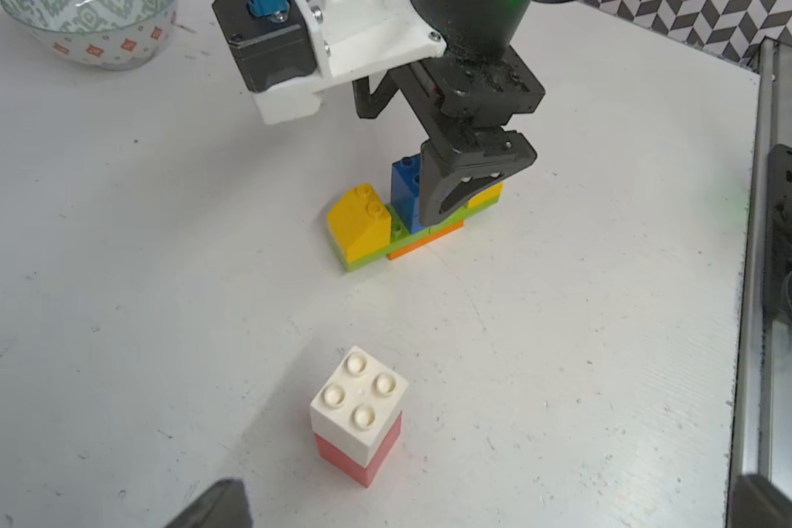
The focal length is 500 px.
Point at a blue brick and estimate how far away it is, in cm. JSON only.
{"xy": [403, 196], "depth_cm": 32.1}
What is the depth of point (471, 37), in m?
0.255
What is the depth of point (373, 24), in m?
0.241
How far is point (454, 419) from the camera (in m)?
0.291
